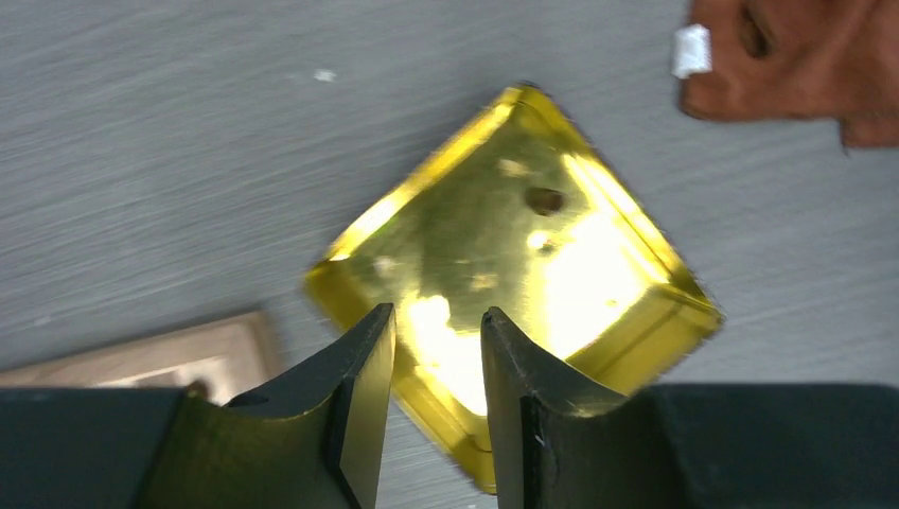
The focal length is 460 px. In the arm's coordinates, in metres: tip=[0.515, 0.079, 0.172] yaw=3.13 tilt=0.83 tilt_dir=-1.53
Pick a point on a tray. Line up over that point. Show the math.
Tray: at (424, 175)
Spot straight below the gripper: (451, 276)
Gap right in the picture ≈ -0.016 m
Gap up in the picture ≈ 0.062 m
Picture right, in the arm's axes = (cos(yaw), sin(yaw)) = (cos(3.13), sin(3.13)) = (-1.000, 0.012)
Picture up, in the arm's axes = (-sin(yaw), cos(yaw)) = (-0.012, -1.000)
Move = gap right × picture right + gap up × picture up = -0.016 × (-1.000, 0.012) + 0.062 × (-0.012, -1.000) = (0.015, -0.062) m
Target = tip + move = (0.515, 0.079) + (0.015, -0.062) = (0.530, 0.017) m
Distance to move = √(0.015² + (-0.062)²) = 0.064 m
Already lined up (within 0.02 m)? 0.064 ≥ 0.02, so no
